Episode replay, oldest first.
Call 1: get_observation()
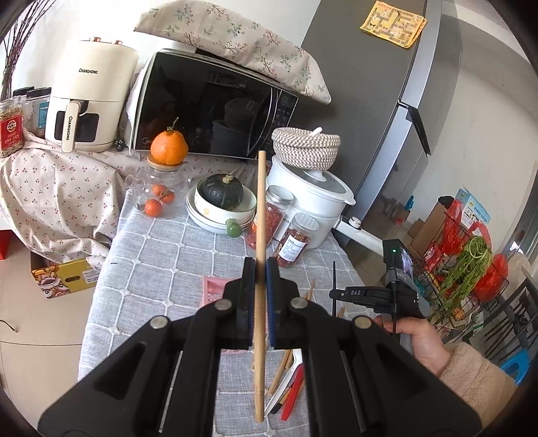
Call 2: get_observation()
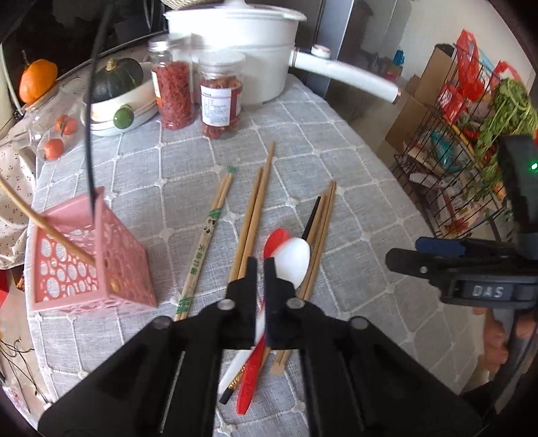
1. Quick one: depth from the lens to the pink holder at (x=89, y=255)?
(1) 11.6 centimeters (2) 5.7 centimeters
(1)
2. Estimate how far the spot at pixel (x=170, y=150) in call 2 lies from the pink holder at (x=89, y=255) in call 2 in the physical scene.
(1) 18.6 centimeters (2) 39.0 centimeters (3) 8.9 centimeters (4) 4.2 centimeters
(1)
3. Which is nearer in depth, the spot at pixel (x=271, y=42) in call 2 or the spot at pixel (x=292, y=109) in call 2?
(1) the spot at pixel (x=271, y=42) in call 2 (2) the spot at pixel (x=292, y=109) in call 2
(1)
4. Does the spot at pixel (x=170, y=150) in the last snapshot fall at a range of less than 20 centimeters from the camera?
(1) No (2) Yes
(1)
